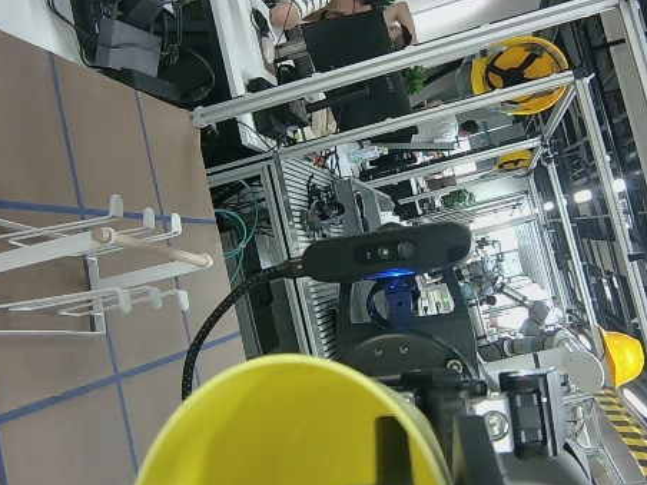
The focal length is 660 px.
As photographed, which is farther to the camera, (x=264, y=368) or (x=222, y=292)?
(x=222, y=292)

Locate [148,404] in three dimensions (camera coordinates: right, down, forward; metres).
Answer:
(-0.258, 0.239, 1.019)

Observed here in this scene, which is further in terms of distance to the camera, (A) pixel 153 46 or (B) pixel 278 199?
(B) pixel 278 199

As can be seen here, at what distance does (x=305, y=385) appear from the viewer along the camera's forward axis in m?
0.178

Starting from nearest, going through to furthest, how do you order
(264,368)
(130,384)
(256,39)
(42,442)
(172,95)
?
(264,368)
(42,442)
(130,384)
(172,95)
(256,39)

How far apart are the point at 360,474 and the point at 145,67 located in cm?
119.8

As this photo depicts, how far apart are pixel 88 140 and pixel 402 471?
99.1 centimetres

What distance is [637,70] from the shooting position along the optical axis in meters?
1.234

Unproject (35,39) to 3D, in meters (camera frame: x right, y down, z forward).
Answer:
(-0.449, -0.318, 1.062)

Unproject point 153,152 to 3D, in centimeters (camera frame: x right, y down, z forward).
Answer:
(-30.6, -16.4, 122.5)

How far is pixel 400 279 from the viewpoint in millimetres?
336

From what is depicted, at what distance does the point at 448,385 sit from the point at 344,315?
0.101 meters

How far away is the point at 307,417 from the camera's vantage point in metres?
0.189

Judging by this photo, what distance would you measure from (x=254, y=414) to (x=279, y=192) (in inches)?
68.24

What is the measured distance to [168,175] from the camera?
1256 mm

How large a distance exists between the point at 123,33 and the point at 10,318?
0.613 metres

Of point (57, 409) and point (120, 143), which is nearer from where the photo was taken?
point (57, 409)

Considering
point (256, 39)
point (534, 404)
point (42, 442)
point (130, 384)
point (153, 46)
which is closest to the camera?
point (534, 404)

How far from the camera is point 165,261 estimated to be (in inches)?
45.11

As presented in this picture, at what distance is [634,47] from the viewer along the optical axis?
120.2cm

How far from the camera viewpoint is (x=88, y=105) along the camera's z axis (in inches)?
41.30

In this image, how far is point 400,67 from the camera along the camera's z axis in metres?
1.282

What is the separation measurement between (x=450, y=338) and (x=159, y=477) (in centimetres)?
18.2
